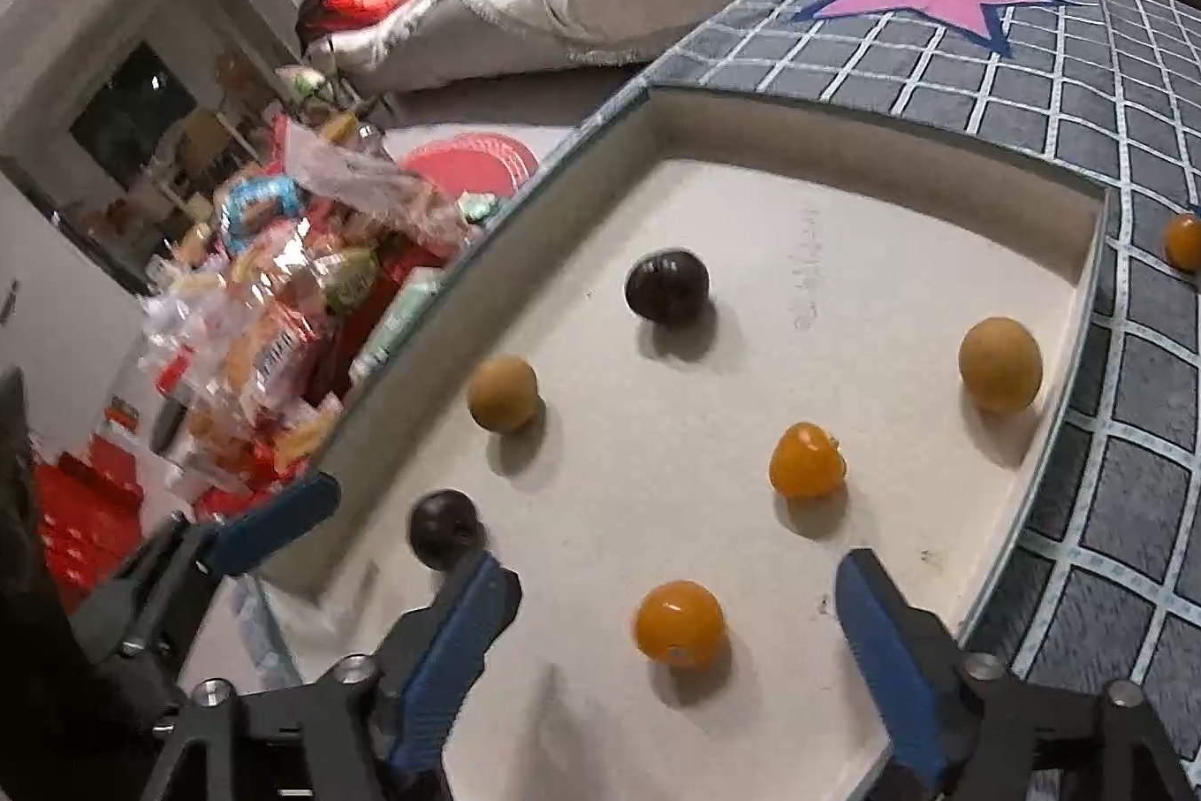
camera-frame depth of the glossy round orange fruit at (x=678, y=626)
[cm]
12.5cm
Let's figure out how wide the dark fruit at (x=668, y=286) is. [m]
0.028m
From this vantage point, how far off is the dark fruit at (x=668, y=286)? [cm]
17.5cm
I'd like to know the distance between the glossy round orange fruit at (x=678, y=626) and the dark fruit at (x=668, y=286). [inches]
4.2in
